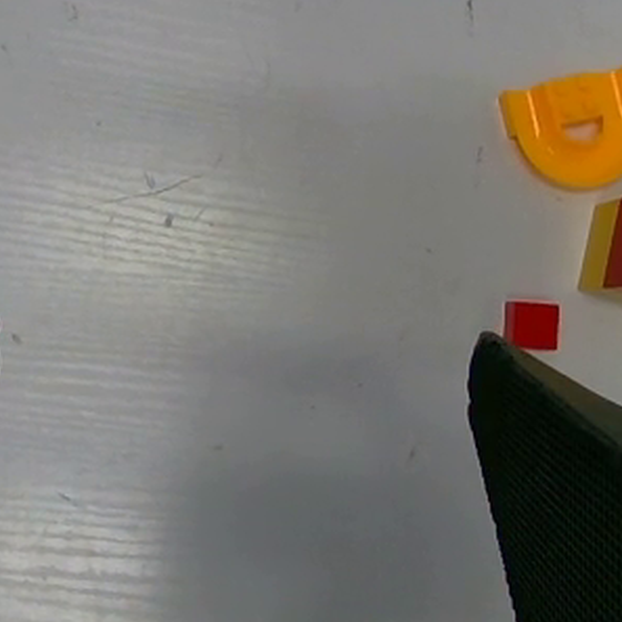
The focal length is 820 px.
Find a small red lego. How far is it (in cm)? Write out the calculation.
Pixel: (530, 323)
Endpoints: (505, 325), (558, 325)
Apparent size = 558 − 505 = 53 px
Physical size ≈ 1.8 cm
Distance = focal length × physical size / apparent size = 820 × 1.8 / 53 = 27.8 cm
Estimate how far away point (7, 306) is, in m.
0.282
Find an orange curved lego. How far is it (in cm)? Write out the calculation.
Pixel: (541, 114)
Endpoints: (566, 79), (592, 186)
Apparent size = √((592 − 566)² + (186 − 79)²) = 110 px
Physical size ≈ 3.9 cm
Distance = focal length × physical size / apparent size = 820 × 3.9 / 110 = 29.1 cm
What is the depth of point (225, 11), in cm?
29.4
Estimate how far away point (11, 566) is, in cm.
27.5
